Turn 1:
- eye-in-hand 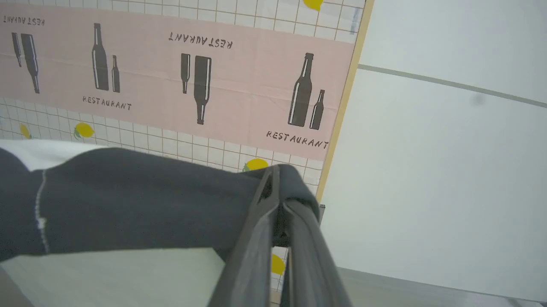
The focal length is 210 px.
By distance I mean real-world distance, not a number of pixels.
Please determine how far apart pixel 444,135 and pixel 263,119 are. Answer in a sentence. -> Between pixel 444,135 and pixel 263,119, the distance is 615mm.
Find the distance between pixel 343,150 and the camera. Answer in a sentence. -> Relative to the camera, pixel 343,150 sits at a depth of 759mm.
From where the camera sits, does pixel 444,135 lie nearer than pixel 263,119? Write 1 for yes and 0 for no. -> 0
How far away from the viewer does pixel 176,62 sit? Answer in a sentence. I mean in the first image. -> The camera is separated from pixel 176,62 by 584mm.
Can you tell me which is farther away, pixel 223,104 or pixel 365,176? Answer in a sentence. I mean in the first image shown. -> Ranking pixel 223,104 and pixel 365,176 by depth, the farther comes out as pixel 365,176.
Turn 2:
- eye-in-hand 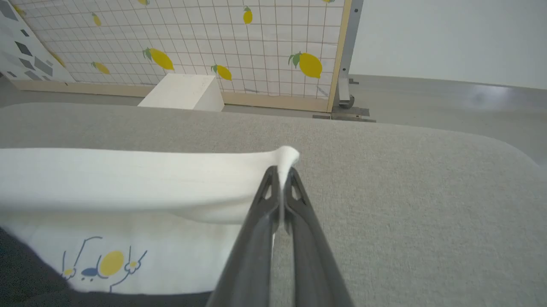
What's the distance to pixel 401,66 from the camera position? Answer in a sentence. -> The range from the camera to pixel 401,66 is 853mm.
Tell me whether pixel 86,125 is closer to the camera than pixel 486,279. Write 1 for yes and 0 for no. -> 0
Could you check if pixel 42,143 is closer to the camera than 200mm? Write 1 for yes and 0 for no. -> 0
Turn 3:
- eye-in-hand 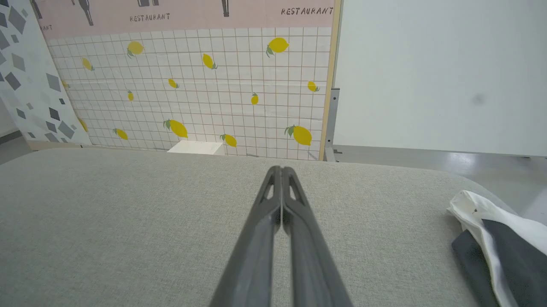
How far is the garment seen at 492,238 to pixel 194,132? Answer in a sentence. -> The garment seen at 492,238 and pixel 194,132 are 1034mm apart.
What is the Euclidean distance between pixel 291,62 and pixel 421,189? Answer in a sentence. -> The actual distance between pixel 291,62 and pixel 421,189 is close to 630mm.
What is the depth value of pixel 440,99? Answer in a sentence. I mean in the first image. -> Seen from the camera, pixel 440,99 lies at a depth of 666mm.
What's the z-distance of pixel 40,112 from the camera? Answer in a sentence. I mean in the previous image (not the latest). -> The camera is separated from pixel 40,112 by 406mm.
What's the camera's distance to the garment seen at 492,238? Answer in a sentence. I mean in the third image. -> The garment seen at 492,238 is at a depth of 223mm.
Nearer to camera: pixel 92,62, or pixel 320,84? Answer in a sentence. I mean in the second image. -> Between pixel 92,62 and pixel 320,84, the one more in the foreground is pixel 320,84.
